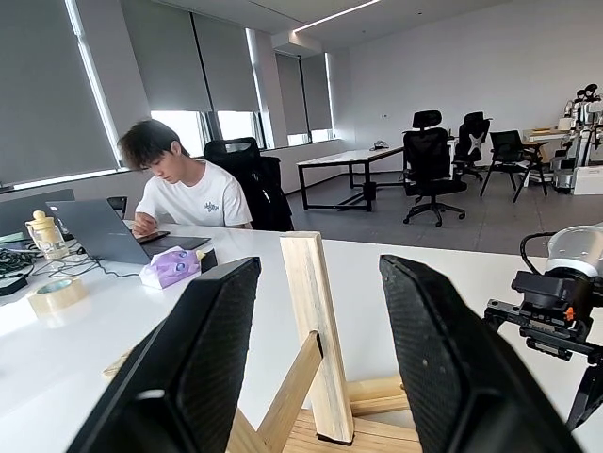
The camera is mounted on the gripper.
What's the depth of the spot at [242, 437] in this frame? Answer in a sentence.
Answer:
The spot at [242, 437] appears at a camera distance of 6in.
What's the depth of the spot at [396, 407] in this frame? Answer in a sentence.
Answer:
The spot at [396, 407] appears at a camera distance of 13in.
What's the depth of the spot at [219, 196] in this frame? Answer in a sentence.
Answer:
The spot at [219, 196] appears at a camera distance of 46in.
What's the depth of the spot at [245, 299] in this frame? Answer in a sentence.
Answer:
The spot at [245, 299] appears at a camera distance of 3in.
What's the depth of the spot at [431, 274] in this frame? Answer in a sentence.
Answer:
The spot at [431, 274] appears at a camera distance of 3in.
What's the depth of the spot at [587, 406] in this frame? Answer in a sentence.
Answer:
The spot at [587, 406] appears at a camera distance of 9in.
